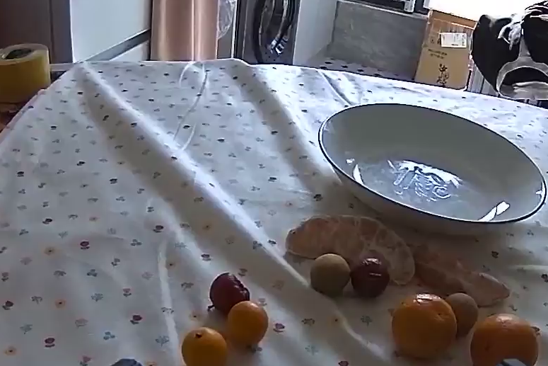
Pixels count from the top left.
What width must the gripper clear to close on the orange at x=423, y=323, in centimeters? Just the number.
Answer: 3.9
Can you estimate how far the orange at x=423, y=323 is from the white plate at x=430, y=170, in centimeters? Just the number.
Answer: 23.0
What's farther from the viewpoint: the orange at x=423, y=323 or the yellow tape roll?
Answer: yellow tape roll
